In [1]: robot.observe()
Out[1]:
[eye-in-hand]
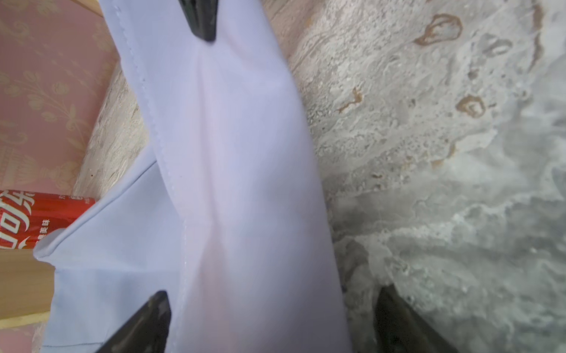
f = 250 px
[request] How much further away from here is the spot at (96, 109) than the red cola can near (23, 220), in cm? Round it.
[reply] In this image, the spot at (96, 109) is behind the red cola can near (23, 220) by roughly 20 cm.
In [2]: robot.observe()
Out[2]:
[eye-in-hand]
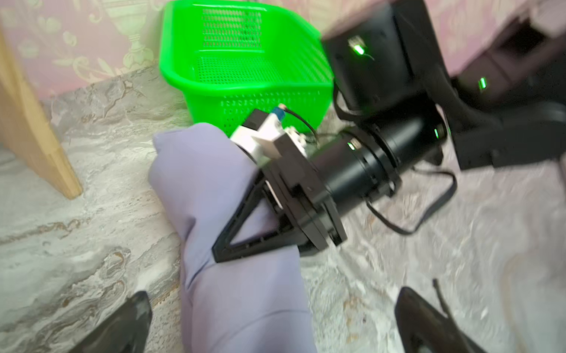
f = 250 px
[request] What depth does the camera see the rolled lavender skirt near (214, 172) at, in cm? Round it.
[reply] The rolled lavender skirt near (214, 172) lies at roughly 22 cm from the camera.
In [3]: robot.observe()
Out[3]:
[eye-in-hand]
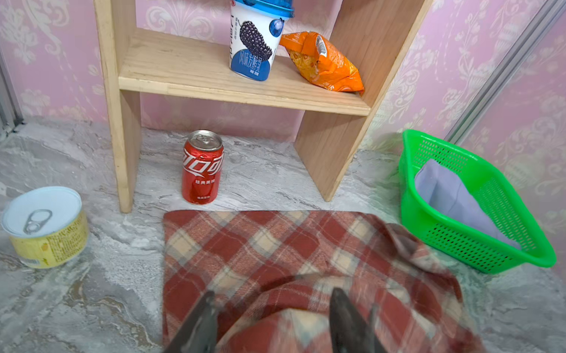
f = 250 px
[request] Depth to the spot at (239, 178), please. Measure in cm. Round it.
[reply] The range from the camera to the spot at (239, 178) is 53 cm.
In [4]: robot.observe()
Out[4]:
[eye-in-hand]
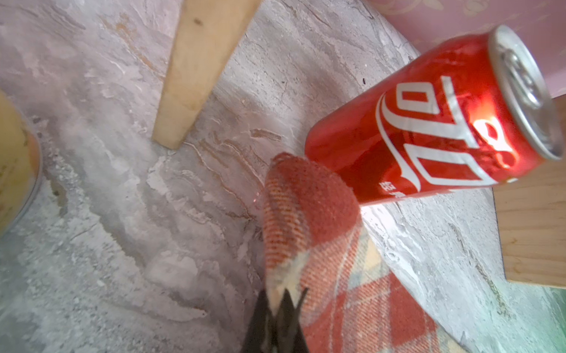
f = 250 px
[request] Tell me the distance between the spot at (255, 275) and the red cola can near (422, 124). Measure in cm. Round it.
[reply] The red cola can near (422, 124) lies at a distance from the spot at (255, 275) of about 11 cm.
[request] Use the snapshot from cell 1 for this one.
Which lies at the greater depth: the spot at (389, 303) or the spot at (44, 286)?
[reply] Ranking the spot at (389, 303) and the spot at (44, 286) by depth, the farther comes out as the spot at (44, 286).
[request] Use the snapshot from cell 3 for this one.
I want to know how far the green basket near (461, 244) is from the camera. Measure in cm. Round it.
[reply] The green basket near (461, 244) sits 50 cm from the camera.
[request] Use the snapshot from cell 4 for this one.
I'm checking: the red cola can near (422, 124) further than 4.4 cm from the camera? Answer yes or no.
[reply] Yes
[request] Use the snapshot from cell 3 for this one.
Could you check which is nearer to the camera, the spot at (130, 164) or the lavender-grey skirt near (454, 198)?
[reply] Of the lavender-grey skirt near (454, 198) and the spot at (130, 164), the one nearer the lens is the spot at (130, 164).
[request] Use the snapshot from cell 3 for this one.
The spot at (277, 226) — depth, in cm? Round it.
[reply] Measured from the camera, the spot at (277, 226) is 47 cm away.
